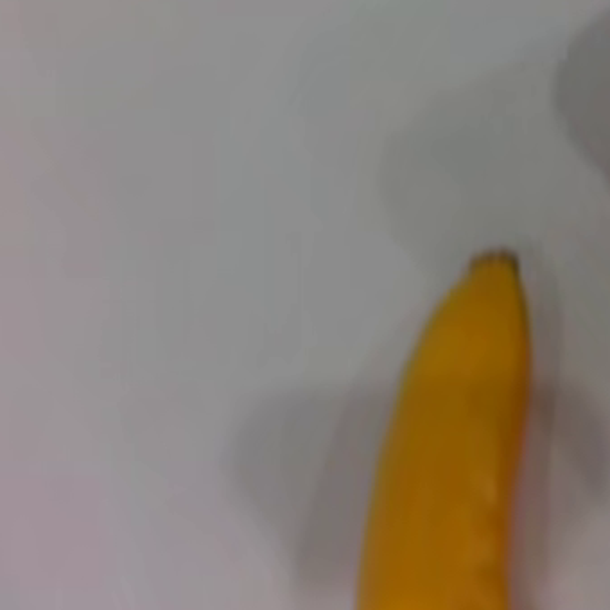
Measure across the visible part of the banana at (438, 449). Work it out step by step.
Physical size ≈ 3.7 cm
Edges: (382, 445), (521, 456)
Apparent size = √((521 − 382)² + (456 − 445)²) = 139 px
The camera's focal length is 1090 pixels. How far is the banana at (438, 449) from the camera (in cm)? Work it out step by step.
Depth = focal length × physical size / apparent size = 1090 × 3.7 / 139 = 29.0 cm
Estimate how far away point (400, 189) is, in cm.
35.7
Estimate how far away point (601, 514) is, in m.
0.30
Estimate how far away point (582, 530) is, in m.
0.30
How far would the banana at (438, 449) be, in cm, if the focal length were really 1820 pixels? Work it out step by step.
Depth = focal length × physical size / apparent size = 1820 × 3.7 / 139 = 48.4 cm
